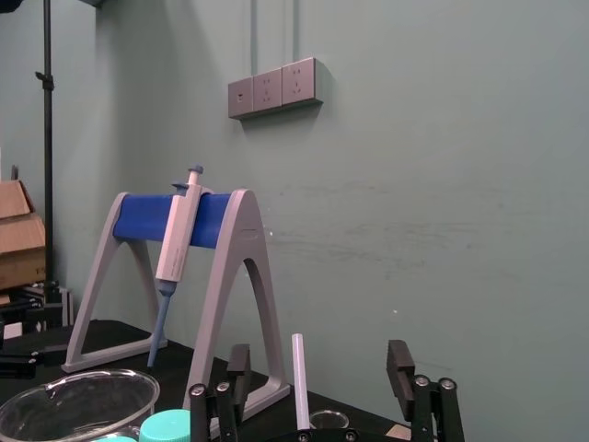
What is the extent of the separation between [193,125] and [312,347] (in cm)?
69.0

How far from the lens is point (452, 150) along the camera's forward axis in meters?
0.622

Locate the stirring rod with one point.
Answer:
(299, 379)

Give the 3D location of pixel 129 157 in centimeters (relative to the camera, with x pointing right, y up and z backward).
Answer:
(-58.9, 24.0, -125.7)

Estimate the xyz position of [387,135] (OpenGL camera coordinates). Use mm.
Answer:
(171, 174, -691)

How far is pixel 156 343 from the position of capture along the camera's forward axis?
1.359 feet

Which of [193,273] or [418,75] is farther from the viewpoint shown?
[193,273]

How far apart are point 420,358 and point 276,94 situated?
62.1 centimetres

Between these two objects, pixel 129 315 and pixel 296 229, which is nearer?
pixel 296 229

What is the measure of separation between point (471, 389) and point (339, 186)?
1.450ft

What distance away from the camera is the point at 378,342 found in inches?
28.09

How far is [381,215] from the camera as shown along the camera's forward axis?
2.309 ft

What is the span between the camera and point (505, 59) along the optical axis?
1.870ft

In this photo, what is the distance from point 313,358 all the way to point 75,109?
56.14 inches

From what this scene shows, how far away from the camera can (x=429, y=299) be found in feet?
2.141

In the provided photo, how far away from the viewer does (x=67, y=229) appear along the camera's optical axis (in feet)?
5.210

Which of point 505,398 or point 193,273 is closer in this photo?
point 505,398

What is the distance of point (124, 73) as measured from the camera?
126.1cm
